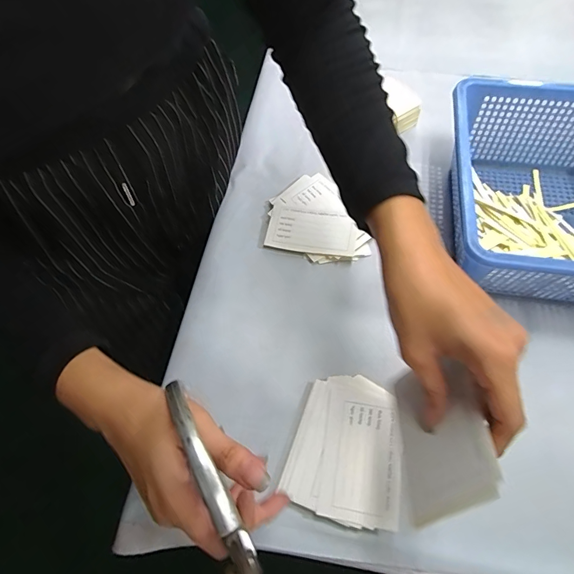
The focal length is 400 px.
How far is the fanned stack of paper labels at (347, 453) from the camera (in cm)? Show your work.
Edges: (355, 375), (355, 528)
Real size ≈ 13.6 cm
Apparent size = 528 − 375 = 153 px
Distance from the camera = focal length × real size ÷ apparent size = 400 × 13.6 ÷ 153 = 35.6 cm
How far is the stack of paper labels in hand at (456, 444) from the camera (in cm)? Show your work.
Edges: (410, 371), (449, 516)
Real size ≈ 9.7 cm
Apparent size = √((449 − 410)² + (516 − 371)²) = 150 px
Distance from the camera = focal length × real size ÷ apparent size = 400 × 9.7 ÷ 150 = 25.9 cm
